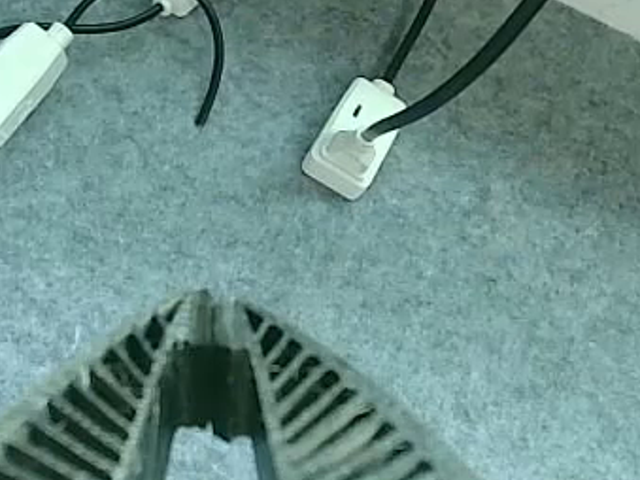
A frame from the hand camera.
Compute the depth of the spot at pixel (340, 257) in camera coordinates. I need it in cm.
around 38.0 cm
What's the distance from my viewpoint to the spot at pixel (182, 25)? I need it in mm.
around 397 mm
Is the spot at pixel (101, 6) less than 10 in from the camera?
no
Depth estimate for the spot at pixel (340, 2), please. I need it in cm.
around 42.2 cm
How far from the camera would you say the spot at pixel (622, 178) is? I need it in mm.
around 427 mm
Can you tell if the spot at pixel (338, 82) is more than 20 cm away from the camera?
yes
